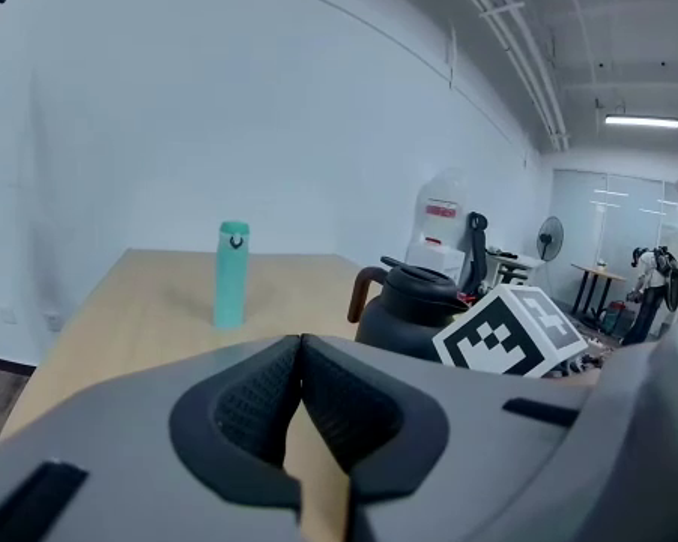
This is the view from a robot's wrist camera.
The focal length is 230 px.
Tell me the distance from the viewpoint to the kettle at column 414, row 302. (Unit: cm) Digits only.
27.8
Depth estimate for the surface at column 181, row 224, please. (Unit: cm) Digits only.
79.4
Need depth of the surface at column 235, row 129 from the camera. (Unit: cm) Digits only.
77.8
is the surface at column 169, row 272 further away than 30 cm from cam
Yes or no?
yes
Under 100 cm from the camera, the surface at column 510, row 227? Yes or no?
no
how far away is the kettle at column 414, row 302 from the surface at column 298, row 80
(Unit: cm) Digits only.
112.8
